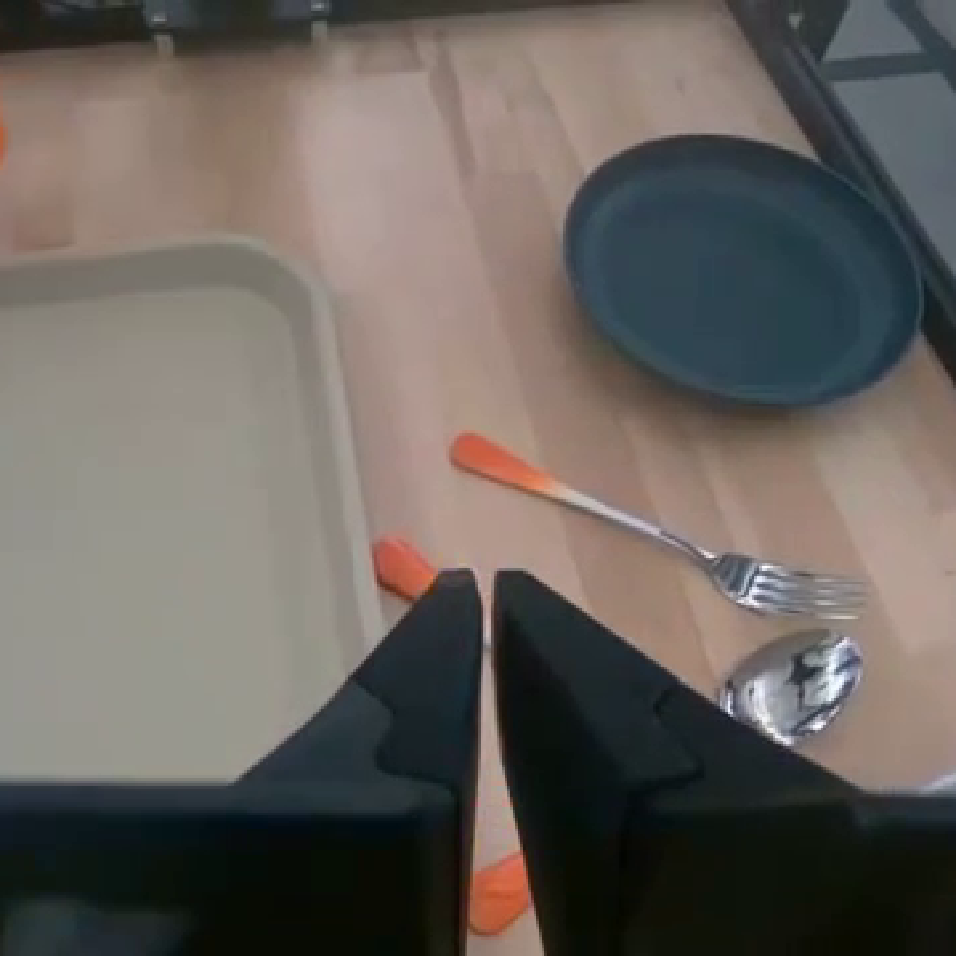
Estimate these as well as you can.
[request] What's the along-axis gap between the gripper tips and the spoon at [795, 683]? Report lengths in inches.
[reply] 8.6 inches
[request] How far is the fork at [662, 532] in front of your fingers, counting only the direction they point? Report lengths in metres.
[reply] 0.289 metres
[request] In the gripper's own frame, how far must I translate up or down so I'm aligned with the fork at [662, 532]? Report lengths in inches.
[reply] down by 4.6 inches
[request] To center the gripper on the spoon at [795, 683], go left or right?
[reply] right
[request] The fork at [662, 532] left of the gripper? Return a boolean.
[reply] false
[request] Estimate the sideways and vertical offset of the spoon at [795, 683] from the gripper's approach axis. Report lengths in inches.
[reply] right by 6.3 inches and down by 6.2 inches
